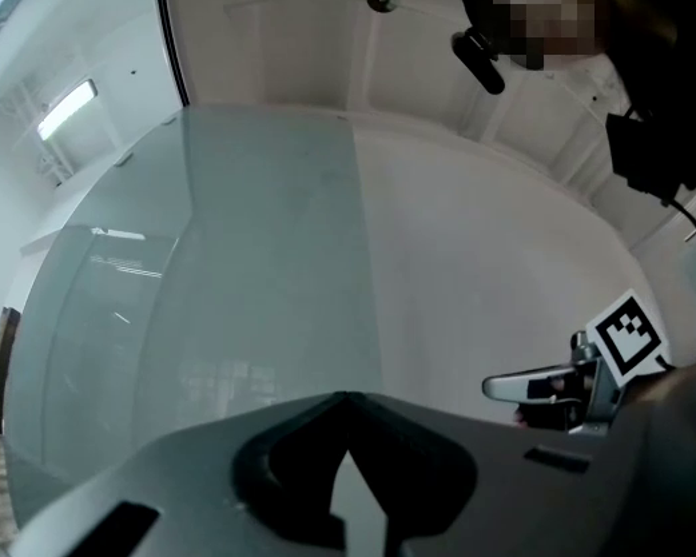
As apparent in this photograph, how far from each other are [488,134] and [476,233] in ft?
6.612

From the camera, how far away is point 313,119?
0.830m

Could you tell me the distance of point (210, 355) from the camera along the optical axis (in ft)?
0.958

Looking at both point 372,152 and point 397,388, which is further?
point 372,152

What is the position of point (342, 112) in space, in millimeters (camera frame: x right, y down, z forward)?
(-59, -1748, 1808)

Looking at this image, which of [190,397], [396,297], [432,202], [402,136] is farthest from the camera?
[402,136]

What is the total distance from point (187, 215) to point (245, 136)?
0.444 meters

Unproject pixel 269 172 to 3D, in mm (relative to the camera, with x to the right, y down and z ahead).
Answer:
(-233, -317, 546)

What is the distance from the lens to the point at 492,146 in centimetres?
190.9

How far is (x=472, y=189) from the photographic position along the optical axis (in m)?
0.976

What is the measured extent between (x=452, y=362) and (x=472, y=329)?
0.456 ft

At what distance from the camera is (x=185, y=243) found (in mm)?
376

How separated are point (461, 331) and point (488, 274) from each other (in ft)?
0.967

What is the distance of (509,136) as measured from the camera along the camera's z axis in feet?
6.082

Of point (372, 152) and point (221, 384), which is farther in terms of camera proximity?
point (372, 152)

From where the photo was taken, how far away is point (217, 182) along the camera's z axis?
0.485 meters

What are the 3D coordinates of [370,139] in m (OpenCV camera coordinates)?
(0.135, -0.846, 1.097)

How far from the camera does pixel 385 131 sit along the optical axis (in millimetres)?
1723

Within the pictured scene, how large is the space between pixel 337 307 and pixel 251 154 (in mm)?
590

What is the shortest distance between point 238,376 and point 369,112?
2.541 metres

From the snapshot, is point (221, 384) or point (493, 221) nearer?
point (221, 384)

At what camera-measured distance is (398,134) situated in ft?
5.670

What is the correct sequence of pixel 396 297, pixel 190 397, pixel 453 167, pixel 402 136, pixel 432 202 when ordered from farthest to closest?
pixel 402 136 → pixel 453 167 → pixel 432 202 → pixel 396 297 → pixel 190 397
